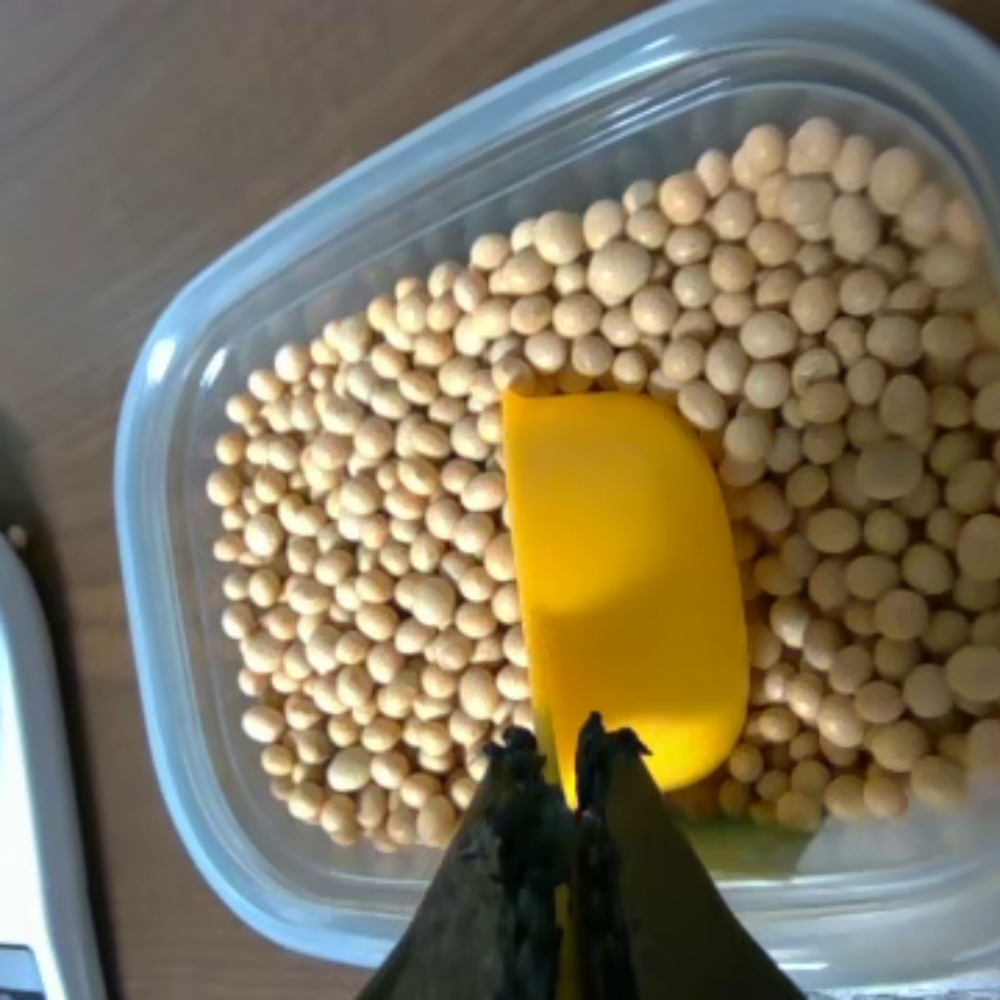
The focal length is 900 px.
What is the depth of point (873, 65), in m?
0.100
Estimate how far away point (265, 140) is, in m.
0.255
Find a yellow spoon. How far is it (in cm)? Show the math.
Pixel: (618, 504)
Edges: (523, 600), (735, 575)
Span in the image = √((735 − 523)² + (600 − 575)²) = 213 px
Real span ≈ 2.8 cm
Distance = focal length × real span / span in the image = 900 × 2.8 / 213 = 11.8 cm
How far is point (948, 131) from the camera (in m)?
0.098
